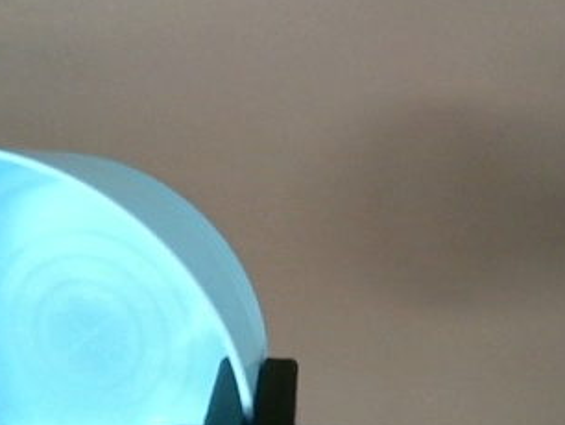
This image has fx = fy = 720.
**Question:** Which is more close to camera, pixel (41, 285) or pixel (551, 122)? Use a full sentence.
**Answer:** When pixel (41, 285) and pixel (551, 122) are compared by distance to the camera, the closer is pixel (41, 285).

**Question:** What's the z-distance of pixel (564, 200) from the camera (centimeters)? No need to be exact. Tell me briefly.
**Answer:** Measured from the camera, pixel (564, 200) is 42 centimetres away.

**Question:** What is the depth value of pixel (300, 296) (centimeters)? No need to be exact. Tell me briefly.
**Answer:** The camera sees pixel (300, 296) at a depth of 48 centimetres.

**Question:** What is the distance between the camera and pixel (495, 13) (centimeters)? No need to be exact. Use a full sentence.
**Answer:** The estimated depth of pixel (495, 13) from the camera is 39 centimetres.

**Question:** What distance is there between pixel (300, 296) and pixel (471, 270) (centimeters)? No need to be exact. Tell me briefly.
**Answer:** The straight-line distance between pixel (300, 296) and pixel (471, 270) is 11 centimetres.

